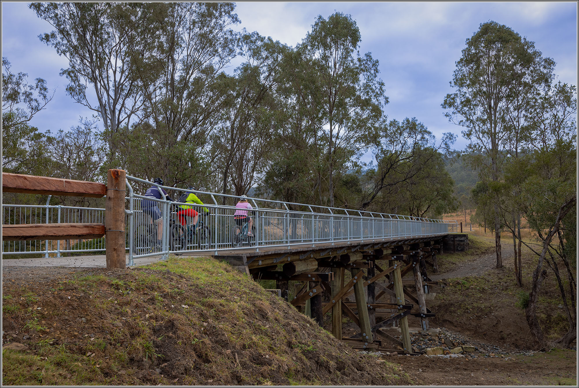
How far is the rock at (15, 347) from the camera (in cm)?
335.4
